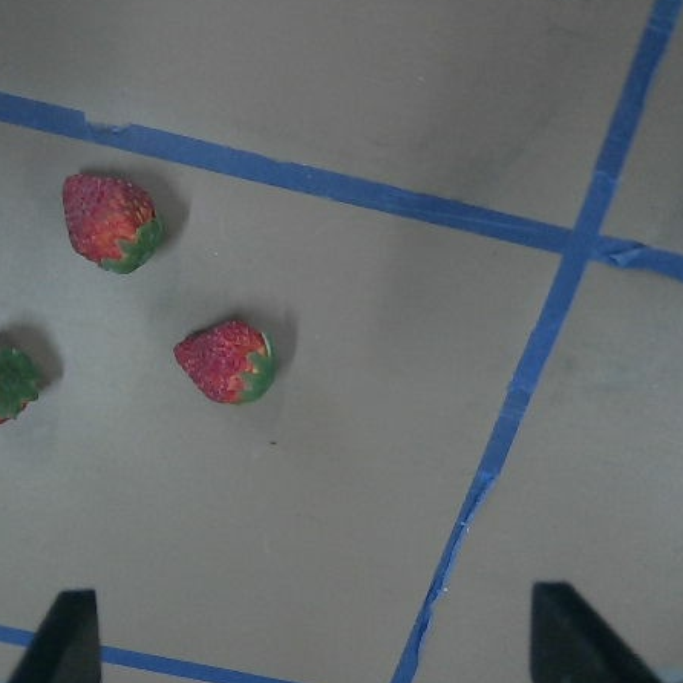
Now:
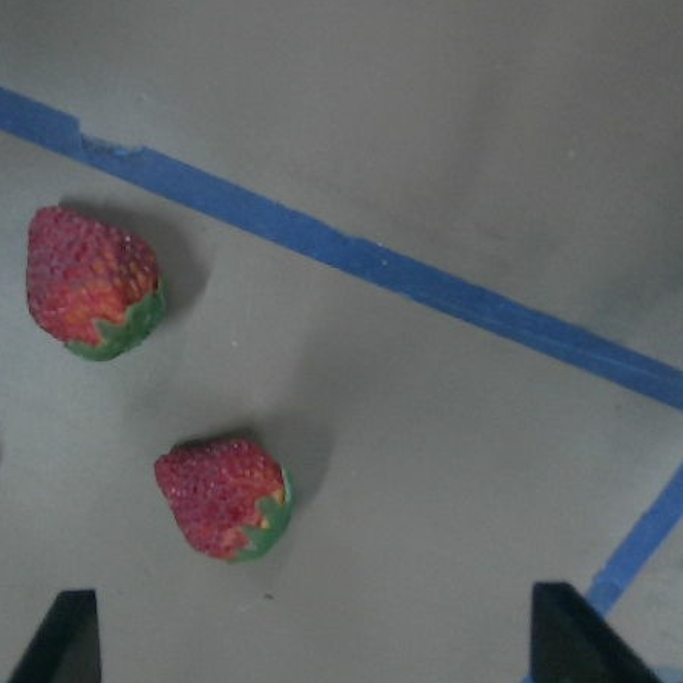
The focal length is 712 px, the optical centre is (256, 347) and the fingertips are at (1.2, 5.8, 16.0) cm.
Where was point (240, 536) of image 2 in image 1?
[239, 381]
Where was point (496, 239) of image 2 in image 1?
[382, 147]
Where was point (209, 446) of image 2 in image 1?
[210, 329]
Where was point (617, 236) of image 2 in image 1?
[466, 131]
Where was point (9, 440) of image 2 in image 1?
[68, 352]
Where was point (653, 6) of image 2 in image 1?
out of view
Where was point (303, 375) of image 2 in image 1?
[268, 268]
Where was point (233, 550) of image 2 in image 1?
[237, 393]
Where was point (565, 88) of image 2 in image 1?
[407, 34]
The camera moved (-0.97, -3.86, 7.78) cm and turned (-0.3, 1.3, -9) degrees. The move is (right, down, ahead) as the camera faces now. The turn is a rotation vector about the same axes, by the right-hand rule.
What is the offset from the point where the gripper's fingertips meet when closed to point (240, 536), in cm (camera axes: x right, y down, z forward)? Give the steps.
In image 1: (239, 381)
Lens distortion: small
With the camera's turn undone = (239, 381) rotated by (0.3, -1.3, 9) degrees = (218, 373)
Parallax in y = 373 − 536 = -163 px
Pixels from centre = 373 − 347 = 26 px
Depth = (focal length × move down − pixels from centre × move ahead) ÷ parallax = (712 × (-3.86) − 26 × 7.78) ÷ (-163) = (-2748.32 − 202.28) ÷ (-163) = -2950.6 ÷ (-163) = 18.1 cm
Right of the camera = (x − centre x) × depth ÷ focal length = (240 − 256) × 18.1 ÷ 712 = -0.4 cm
Down from the camera = (y − centre y) × depth ÷ focal length = (536 − 347) × 18.1 ÷ 712 = 4.8 cm
From the fingertips = (right, down, depth) − fingertips = (-0.4, 4.8, 18.1) − (1.2, 5.8, 16.0) = (-1.6, -1.0, 2.1) cm
Would the fingertips close on that exact spot? no
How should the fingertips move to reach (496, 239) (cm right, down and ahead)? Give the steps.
In image 1: (382, 147)
Lens distortion: small
With the camera's turn undone = (382, 147) rotated by (0.3, -1.3, 9) degrees = (396, 165)
Parallax in x = 396 − 496 = -100 px
Pixels from centre = 396 − 256 = 140 px
Depth = (focal length × move right − pixels from centre × move ahead) ÷ parallax = (712 × (-0.97) − 140 × 7.78) ÷ (-100) = (-690.64 − 1089.2) ÷ (-100) = -1779.84 ÷ (-100) = 17.8 cm
Right of the camera = (x − centre x) × depth ÷ focal length = (496 − 256) × 17.8 ÷ 712 = 6.0 cm
Down from the camera = (y − centre y) × depth ÷ focal length = (239 − 347) × 17.8 ÷ 712 = -2.7 cm
From the fingertips = (right, down, depth) − fingertips = (6.0, -2.7, 17.8) − (1.2, 5.8, 16.0) = (4.8, -8.5, 1.8) cm
Would the fingertips close on that exact spot? no
